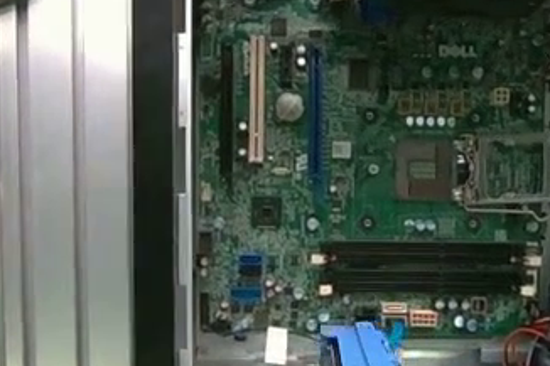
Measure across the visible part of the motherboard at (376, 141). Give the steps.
Actual size ≈ 21.8 cm
Edge pixels: (376, 4), (376, 319)
Apparent size = 319 − 4 = 315 px
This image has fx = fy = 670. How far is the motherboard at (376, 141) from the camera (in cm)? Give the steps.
Distance = focal length × actual size ÷ apparent size = 670 × 21.8 ÷ 315 = 46.4 cm
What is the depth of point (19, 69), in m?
0.482
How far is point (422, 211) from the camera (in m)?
0.475
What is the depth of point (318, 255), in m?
0.459
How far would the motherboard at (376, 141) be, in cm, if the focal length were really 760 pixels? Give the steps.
Distance = focal length × actual size ÷ apparent size = 760 × 21.8 ÷ 315 = 52.6 cm
